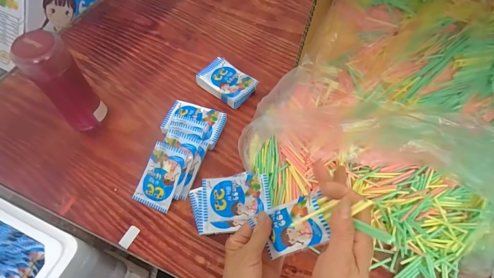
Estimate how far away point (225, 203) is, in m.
0.439
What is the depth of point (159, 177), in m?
0.468
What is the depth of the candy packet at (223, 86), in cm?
59.1
